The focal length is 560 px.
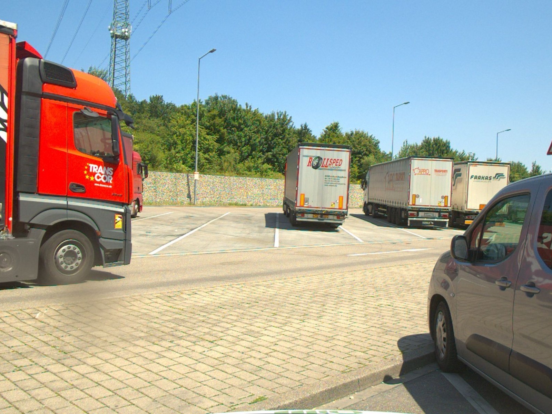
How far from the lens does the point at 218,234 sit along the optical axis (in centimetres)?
2250

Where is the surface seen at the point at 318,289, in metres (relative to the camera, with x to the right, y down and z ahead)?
(0.68, 1.26, 8.90)

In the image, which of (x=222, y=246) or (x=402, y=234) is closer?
(x=222, y=246)

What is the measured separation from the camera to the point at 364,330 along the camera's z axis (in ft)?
20.7

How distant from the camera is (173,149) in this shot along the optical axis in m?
50.5

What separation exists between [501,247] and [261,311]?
11.3ft

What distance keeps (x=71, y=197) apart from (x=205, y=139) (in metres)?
44.2

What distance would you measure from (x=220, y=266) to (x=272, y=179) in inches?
1692

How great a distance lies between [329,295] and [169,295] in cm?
238

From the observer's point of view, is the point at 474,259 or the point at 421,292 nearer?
the point at 474,259

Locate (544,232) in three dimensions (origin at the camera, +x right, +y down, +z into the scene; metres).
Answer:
(1.75, 0.16, 3.59)

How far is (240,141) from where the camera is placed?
56.9m

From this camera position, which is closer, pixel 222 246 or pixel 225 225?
pixel 222 246

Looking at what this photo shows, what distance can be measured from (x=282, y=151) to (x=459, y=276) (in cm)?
5641

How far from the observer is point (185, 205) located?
46219mm

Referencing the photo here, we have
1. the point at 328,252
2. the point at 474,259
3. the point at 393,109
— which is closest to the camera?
the point at 474,259

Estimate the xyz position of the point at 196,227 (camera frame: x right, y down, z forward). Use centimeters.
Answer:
(-360, 89, 2535)

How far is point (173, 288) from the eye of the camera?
9351 millimetres

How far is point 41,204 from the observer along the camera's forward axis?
9255 mm

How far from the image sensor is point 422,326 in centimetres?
653

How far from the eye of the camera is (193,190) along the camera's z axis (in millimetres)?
48844

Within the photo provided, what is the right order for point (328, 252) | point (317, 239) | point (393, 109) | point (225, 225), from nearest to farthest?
point (328, 252) < point (317, 239) < point (225, 225) < point (393, 109)

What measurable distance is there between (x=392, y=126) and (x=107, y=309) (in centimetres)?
6484
